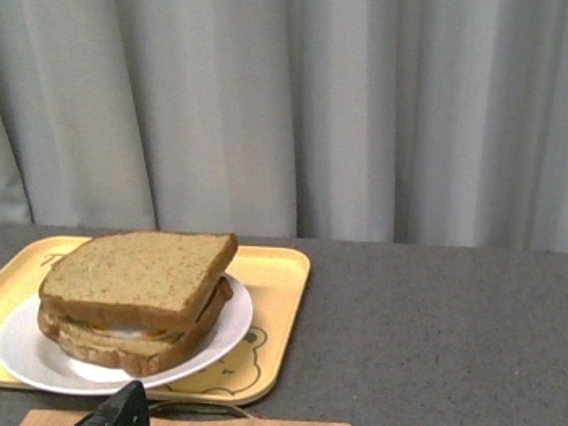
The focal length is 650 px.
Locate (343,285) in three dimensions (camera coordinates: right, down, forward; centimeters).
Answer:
(6.1, 7.4, 65.0)

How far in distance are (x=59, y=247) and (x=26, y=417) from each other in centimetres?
28.1

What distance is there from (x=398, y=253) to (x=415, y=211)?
53mm

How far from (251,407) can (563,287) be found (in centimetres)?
34.0

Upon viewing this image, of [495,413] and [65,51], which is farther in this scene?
[65,51]

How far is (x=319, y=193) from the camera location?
2.349ft

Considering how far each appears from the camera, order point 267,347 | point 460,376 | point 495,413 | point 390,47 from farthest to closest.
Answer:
point 390,47, point 267,347, point 460,376, point 495,413

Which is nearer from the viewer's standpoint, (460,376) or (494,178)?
(460,376)

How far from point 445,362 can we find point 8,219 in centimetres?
54.9

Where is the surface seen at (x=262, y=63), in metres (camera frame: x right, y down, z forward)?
(-0.019, -0.145, 0.647)

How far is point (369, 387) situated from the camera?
0.505 meters

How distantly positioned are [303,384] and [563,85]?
39.4 centimetres

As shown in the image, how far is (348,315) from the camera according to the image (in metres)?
0.600

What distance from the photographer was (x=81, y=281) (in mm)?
530

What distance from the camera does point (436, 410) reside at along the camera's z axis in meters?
0.476

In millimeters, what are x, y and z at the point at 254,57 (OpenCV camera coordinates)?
(-27, -150, 642)

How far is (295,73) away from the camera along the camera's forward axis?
670 mm

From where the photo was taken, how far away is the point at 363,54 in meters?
0.623

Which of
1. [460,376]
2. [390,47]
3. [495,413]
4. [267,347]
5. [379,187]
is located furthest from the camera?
[379,187]

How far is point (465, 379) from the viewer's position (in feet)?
1.653

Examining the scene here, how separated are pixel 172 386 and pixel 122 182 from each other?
0.968 ft

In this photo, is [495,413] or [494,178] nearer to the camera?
[495,413]

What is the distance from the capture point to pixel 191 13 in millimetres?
632
